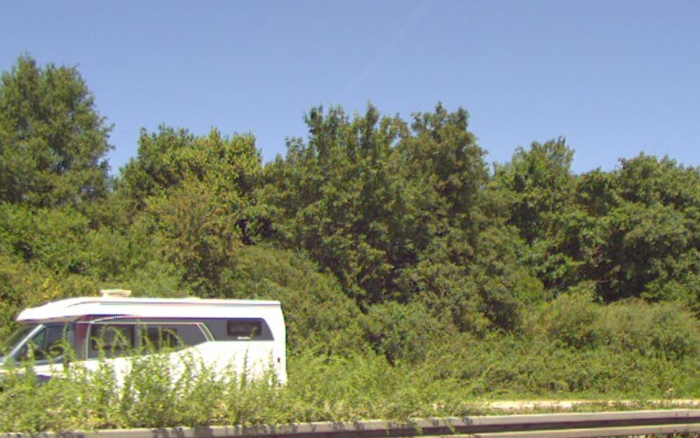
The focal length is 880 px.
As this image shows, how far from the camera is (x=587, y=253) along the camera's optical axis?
5210cm

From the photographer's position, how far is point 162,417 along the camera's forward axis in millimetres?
7734

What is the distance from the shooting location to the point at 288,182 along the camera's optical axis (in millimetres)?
41357

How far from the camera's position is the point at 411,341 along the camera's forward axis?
3688cm

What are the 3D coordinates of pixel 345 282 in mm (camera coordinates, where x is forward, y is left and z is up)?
(38138, 208, -2633)

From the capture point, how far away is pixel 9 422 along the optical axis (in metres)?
6.92

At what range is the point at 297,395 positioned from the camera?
851 cm

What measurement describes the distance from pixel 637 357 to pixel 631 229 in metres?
9.15

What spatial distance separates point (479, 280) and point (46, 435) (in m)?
36.4

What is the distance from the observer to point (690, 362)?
4478 centimetres

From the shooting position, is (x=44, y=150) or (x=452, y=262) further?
(x=452, y=262)

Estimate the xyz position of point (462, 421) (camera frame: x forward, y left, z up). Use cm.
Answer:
(956, -124, -214)

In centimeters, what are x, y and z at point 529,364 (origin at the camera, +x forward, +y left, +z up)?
(3958, -806, -629)

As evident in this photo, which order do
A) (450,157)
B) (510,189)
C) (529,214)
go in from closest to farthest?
(450,157) < (510,189) < (529,214)

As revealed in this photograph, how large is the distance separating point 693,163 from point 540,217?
34.1 ft

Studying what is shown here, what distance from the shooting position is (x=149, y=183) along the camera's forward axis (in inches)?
1969

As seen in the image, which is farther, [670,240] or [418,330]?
[670,240]

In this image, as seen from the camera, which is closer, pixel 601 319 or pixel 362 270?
pixel 362 270

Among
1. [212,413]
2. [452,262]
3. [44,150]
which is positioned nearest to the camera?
[212,413]

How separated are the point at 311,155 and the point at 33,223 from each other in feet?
41.0

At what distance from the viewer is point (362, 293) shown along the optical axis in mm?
38837

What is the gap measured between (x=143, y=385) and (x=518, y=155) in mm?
47492

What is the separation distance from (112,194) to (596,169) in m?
28.5
